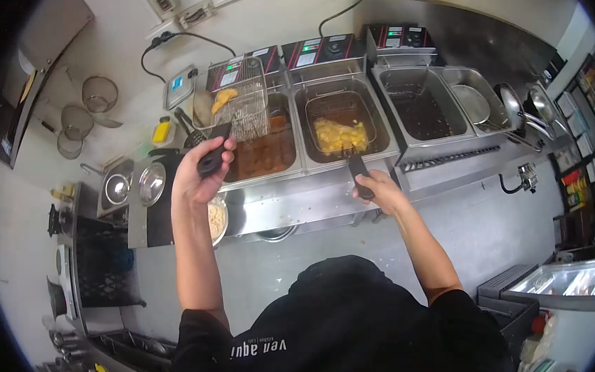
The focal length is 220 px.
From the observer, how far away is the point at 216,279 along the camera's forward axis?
1.100ft

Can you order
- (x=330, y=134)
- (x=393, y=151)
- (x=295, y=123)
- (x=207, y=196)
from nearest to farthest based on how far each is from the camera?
(x=207, y=196) < (x=393, y=151) < (x=295, y=123) < (x=330, y=134)

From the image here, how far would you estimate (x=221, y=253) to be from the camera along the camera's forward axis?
1.529 m

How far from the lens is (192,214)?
288mm

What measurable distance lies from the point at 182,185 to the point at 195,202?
0.033m

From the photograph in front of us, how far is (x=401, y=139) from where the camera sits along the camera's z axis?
0.549 meters

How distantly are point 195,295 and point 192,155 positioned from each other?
0.736 feet

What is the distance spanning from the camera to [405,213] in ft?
1.246

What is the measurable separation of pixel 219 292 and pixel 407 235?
37.9 centimetres

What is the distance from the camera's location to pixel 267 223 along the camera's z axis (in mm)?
713

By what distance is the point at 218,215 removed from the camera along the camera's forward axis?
28.43 inches

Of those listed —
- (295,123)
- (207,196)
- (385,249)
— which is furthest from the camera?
(385,249)

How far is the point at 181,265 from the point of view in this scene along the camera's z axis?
0.947 ft

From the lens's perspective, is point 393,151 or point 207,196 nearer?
point 207,196

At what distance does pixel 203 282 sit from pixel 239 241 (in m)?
1.268

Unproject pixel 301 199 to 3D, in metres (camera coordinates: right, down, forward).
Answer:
(0.014, 0.043, 0.699)

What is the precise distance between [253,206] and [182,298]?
0.457 metres

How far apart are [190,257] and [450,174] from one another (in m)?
0.827

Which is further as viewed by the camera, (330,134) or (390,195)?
(330,134)

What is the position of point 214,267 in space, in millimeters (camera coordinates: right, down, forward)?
(-145, 140, 334)

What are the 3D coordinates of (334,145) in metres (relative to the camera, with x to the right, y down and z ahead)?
(0.117, -0.128, 0.667)

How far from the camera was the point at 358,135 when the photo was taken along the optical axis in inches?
26.37
